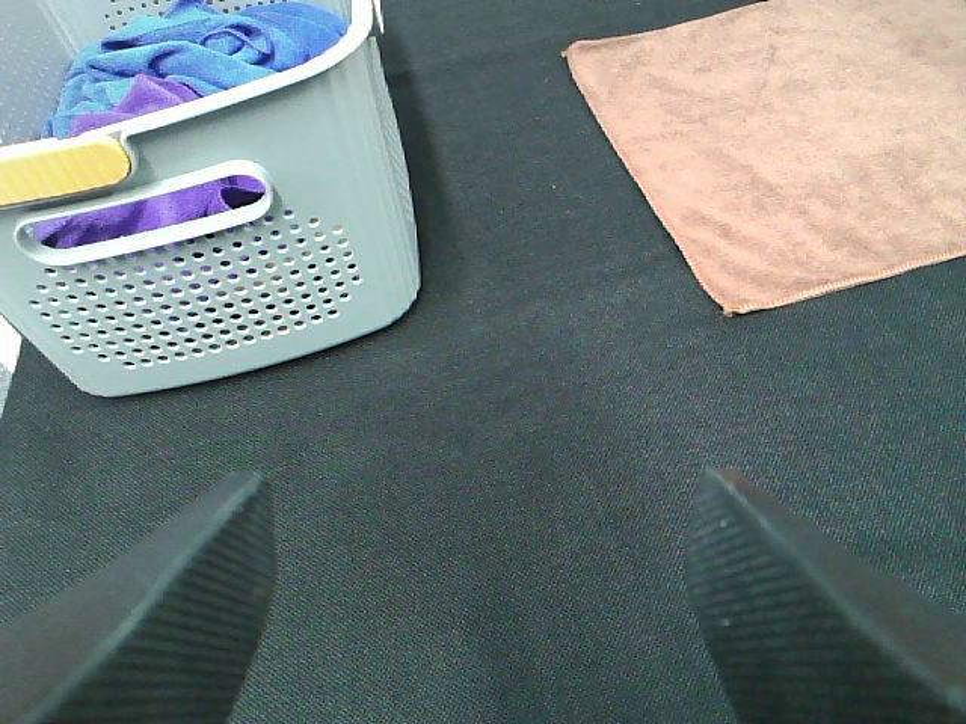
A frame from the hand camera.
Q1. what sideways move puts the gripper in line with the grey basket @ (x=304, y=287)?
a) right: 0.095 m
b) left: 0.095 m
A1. b

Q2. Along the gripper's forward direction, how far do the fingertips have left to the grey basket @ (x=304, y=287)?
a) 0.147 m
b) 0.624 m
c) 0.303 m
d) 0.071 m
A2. c

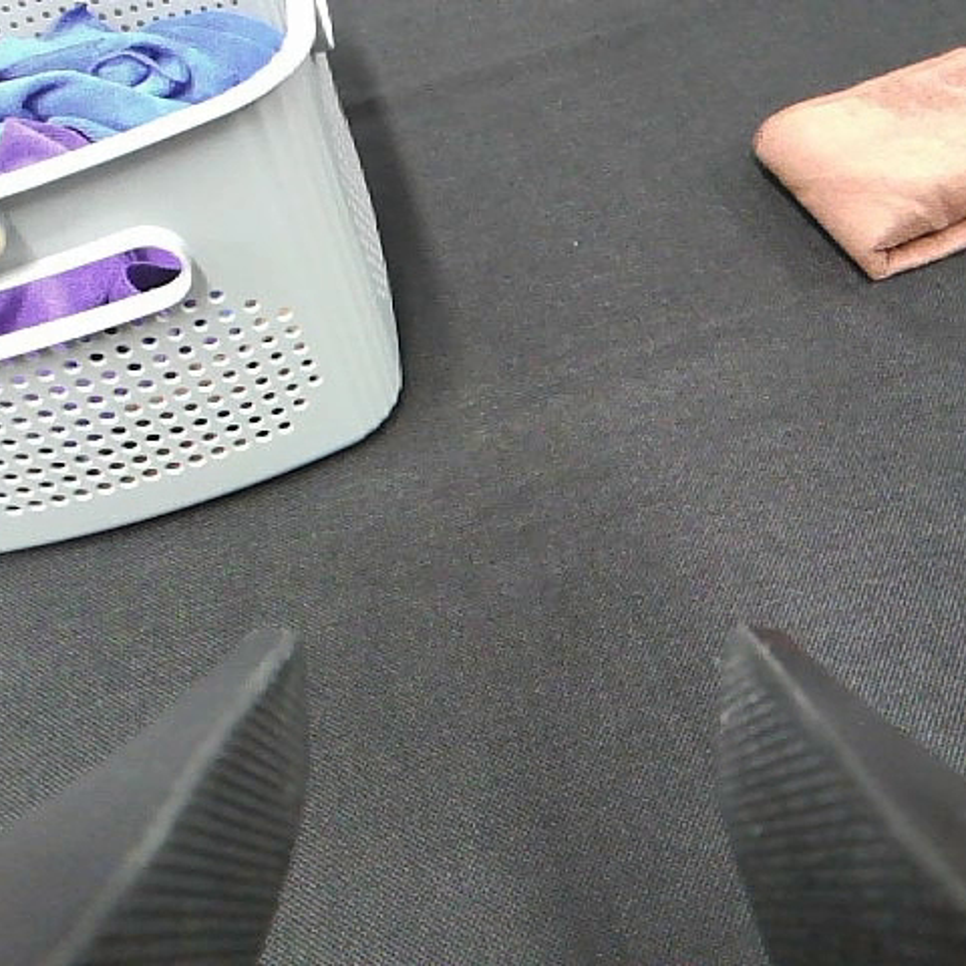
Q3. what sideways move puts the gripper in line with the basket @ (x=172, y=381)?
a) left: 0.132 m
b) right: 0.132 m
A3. a

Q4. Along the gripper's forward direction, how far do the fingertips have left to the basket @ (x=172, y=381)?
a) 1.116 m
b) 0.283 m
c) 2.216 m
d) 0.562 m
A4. b

